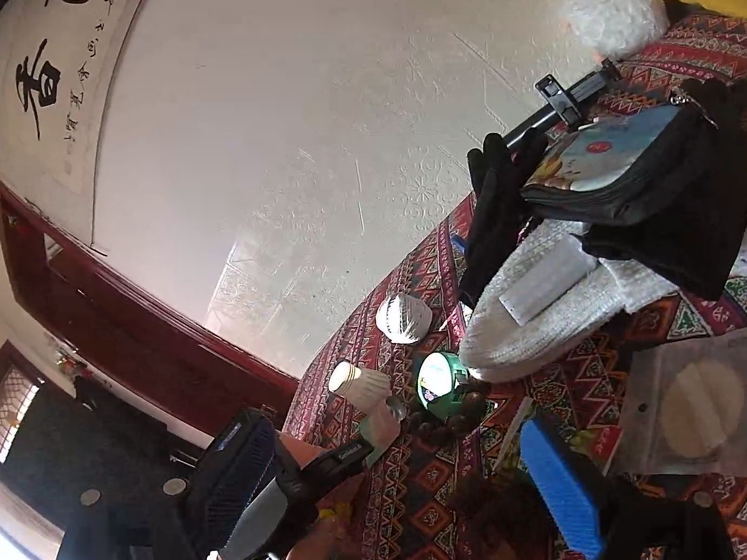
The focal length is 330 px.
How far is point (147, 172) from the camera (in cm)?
58.7
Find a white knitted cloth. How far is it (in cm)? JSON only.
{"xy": [499, 350], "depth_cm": 21.8}
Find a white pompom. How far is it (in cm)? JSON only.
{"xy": [403, 318], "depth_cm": 38.0}
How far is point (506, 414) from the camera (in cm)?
24.0
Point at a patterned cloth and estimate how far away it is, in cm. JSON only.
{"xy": [412, 541], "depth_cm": 23.8}
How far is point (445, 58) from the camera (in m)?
0.427
